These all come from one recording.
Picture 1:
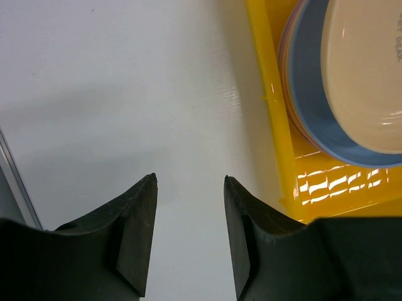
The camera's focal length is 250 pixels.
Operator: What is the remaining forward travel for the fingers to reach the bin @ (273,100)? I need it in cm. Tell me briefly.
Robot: Around 9.6 centimetres to go.
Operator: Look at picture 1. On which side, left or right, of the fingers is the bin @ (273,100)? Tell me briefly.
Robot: Right for the bin @ (273,100).
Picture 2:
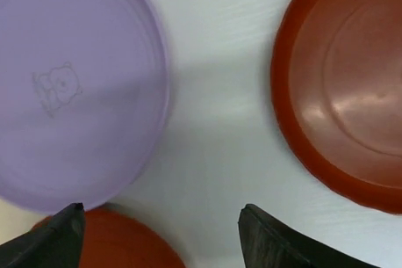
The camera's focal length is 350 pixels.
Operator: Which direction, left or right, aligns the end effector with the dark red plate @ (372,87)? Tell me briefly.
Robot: Right!
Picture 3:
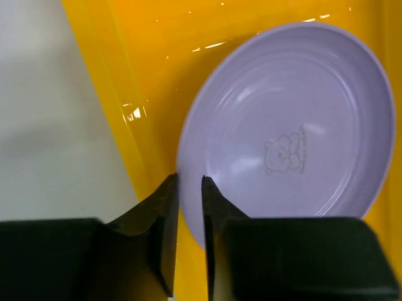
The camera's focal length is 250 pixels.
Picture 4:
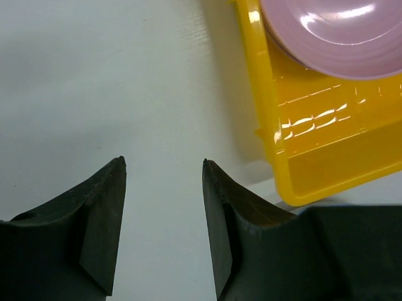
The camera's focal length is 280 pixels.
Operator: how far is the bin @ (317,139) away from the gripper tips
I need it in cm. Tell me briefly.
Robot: 21.6 centimetres, roughly.
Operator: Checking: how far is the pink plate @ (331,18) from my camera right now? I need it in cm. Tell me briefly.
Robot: Roughly 23.2 centimetres from the viewpoint.
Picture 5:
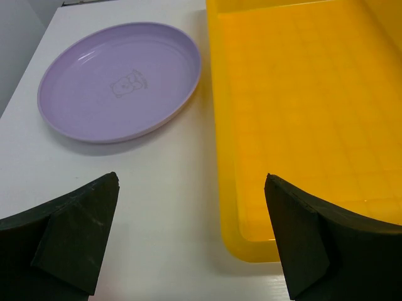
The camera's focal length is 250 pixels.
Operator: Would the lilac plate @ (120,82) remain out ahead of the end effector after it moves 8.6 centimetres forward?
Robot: yes
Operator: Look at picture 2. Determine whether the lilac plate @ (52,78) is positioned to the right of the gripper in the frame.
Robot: no
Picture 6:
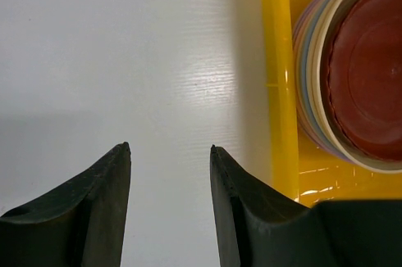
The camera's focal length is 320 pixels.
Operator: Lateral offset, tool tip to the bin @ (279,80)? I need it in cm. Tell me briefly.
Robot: Just about 9.5 centimetres right.
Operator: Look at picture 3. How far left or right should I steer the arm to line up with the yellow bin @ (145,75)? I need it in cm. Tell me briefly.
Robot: Looks like 3.8 centimetres left.
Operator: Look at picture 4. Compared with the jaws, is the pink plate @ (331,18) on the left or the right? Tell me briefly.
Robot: Should be right.
